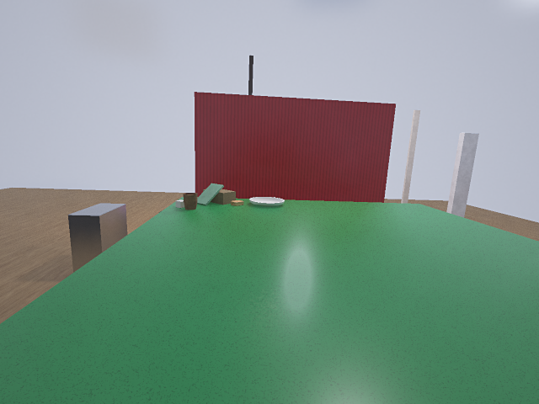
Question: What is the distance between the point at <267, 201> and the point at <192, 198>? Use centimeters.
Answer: ~34 cm

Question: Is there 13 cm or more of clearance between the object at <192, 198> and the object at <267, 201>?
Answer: yes

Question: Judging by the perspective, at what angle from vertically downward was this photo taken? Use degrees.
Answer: ~79 degrees

